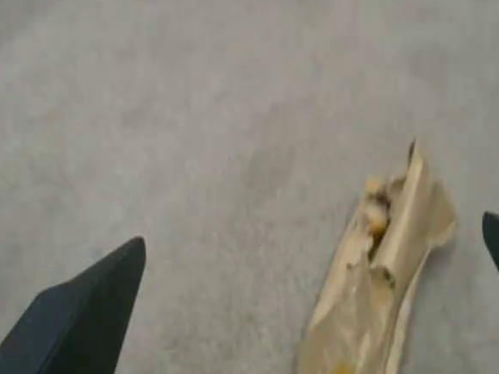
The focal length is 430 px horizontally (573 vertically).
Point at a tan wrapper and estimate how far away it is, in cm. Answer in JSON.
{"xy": [372, 315], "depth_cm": 25.1}
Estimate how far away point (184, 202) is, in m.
0.39
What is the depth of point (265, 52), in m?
0.54
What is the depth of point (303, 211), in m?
0.38
